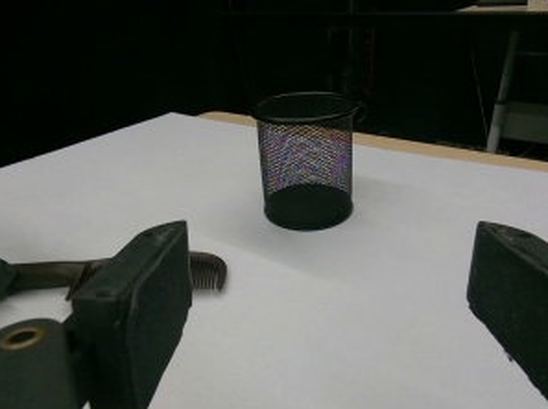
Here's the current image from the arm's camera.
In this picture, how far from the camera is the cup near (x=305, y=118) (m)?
0.298 m
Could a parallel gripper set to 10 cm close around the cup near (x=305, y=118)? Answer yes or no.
yes
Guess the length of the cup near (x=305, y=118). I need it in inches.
4.8 in
